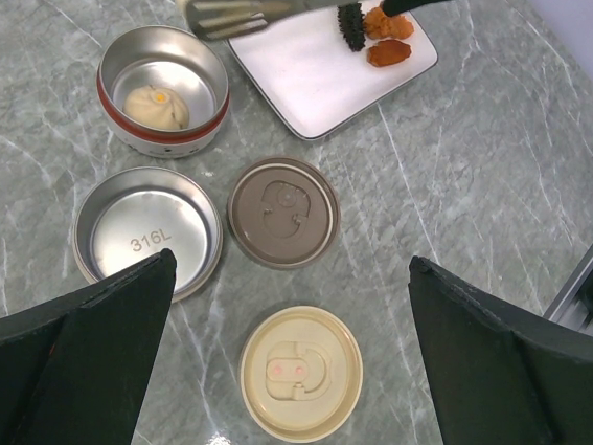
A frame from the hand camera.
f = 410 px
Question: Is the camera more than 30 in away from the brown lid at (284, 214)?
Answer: Nope.

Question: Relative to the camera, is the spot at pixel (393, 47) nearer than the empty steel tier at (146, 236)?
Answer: Nope.

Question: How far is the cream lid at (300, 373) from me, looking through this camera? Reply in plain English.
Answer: Depth: 15.1 in.

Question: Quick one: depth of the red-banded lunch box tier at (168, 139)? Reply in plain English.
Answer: The camera is 14.3 in from the red-banded lunch box tier at (168, 139).

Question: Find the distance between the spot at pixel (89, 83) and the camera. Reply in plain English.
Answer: Approximately 15.7 in.

